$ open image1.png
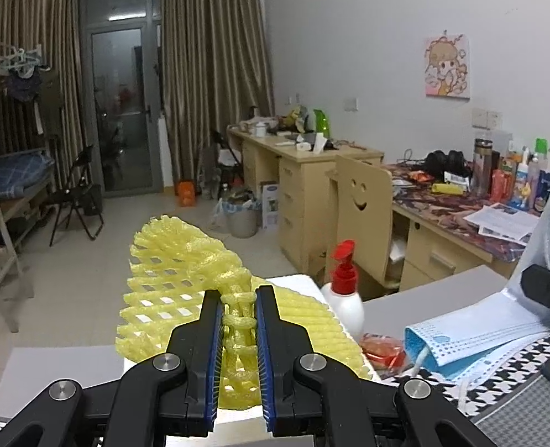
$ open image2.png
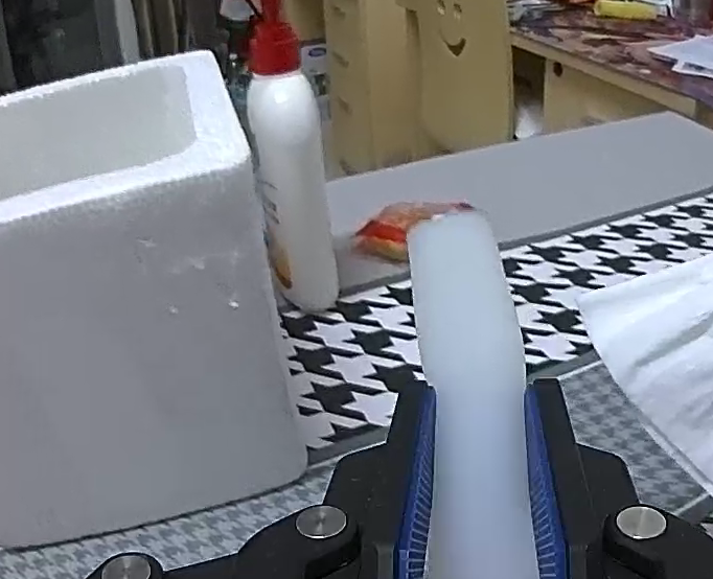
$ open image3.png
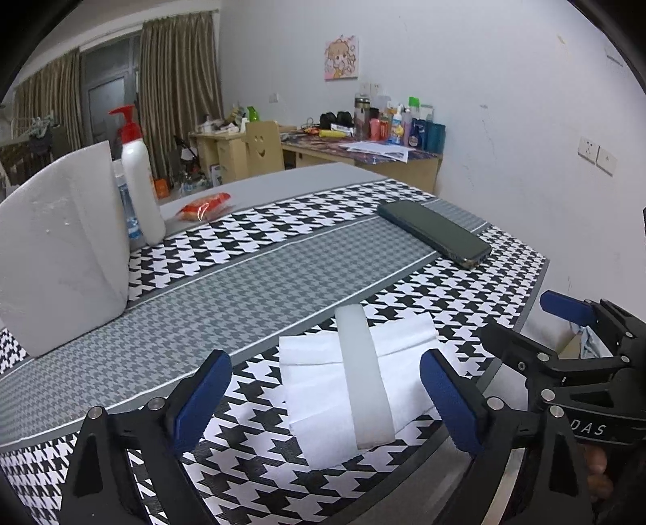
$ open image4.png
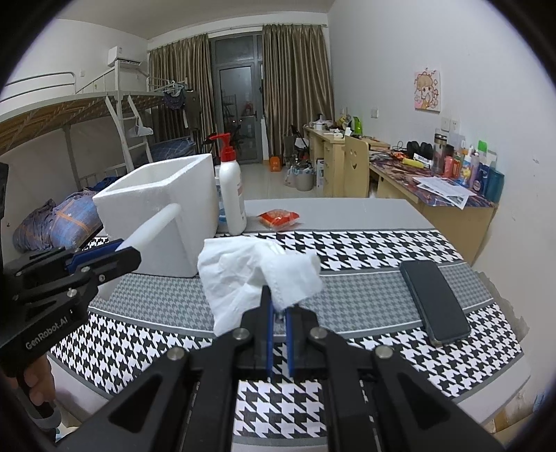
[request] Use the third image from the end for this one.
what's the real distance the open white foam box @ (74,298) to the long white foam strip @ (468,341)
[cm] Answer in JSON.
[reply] {"answer_cm": 14.3}
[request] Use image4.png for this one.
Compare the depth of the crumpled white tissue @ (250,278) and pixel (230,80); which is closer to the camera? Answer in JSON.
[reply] {"answer": "crumpled white tissue @ (250,278)"}
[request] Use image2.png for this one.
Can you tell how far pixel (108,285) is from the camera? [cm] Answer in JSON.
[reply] {"answer_cm": 21.0}
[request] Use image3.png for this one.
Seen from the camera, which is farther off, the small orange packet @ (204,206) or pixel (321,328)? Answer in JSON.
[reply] {"answer": "small orange packet @ (204,206)"}
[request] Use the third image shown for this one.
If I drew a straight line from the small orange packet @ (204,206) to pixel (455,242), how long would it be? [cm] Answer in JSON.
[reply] {"answer_cm": 34.1}
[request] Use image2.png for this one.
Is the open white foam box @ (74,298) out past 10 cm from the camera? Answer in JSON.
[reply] {"answer": true}
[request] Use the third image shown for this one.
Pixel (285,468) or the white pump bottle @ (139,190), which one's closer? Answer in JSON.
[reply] {"answer": "pixel (285,468)"}
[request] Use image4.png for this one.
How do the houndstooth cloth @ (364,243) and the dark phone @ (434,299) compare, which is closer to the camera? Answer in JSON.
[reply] {"answer": "dark phone"}
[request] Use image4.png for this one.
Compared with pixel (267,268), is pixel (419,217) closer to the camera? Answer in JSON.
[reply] {"answer": false}
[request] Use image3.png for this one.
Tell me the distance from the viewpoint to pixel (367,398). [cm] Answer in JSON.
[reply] {"answer_cm": 13.4}
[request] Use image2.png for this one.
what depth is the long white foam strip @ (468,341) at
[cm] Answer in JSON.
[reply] {"answer_cm": 13.0}
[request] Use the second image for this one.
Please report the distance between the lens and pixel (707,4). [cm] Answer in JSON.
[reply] {"answer_cm": 103.6}
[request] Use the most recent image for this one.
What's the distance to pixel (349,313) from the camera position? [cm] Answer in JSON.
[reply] {"answer_cm": 25.5}
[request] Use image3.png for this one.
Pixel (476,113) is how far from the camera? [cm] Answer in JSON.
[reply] {"answer_cm": 71.0}
